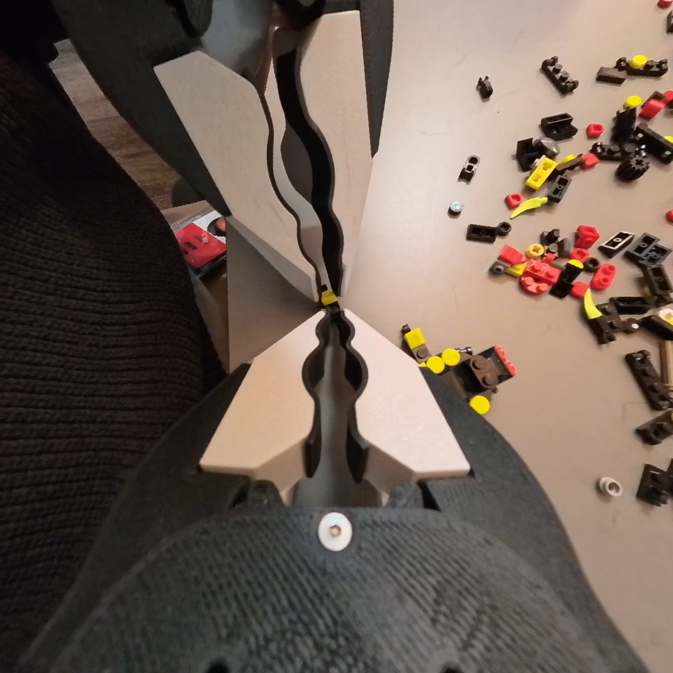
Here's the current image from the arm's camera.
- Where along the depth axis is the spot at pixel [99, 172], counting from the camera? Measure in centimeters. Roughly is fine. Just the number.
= 16
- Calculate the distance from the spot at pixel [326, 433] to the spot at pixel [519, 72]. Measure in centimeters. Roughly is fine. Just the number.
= 27
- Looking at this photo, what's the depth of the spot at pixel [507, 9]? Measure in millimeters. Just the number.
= 211
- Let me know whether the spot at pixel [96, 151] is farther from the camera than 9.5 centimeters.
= yes
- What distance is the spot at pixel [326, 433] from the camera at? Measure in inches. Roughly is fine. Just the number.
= 6
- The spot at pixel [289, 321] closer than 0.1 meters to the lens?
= no
